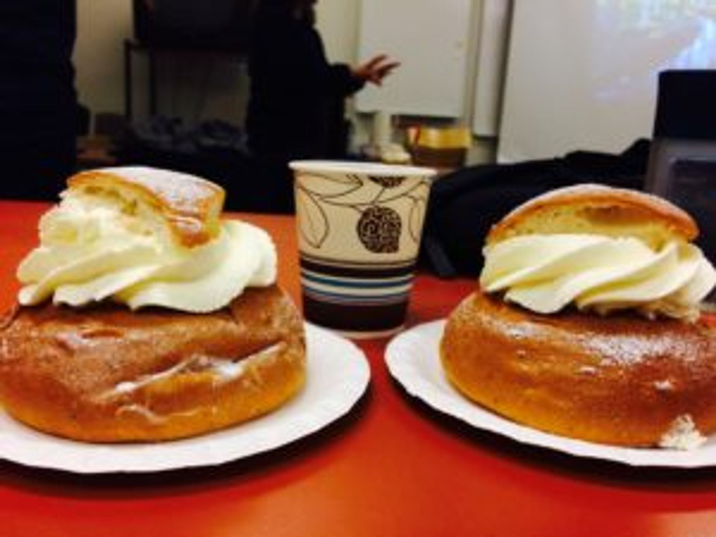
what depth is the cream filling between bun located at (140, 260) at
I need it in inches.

The camera is 14.5 in from the cream filling between bun located at (140, 260).

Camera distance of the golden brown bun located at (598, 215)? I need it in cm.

Roughly 39.8 cm.

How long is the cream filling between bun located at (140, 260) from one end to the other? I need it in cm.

That's around 8.4 cm.

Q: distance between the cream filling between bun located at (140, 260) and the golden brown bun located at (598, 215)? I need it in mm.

roughly 165 mm

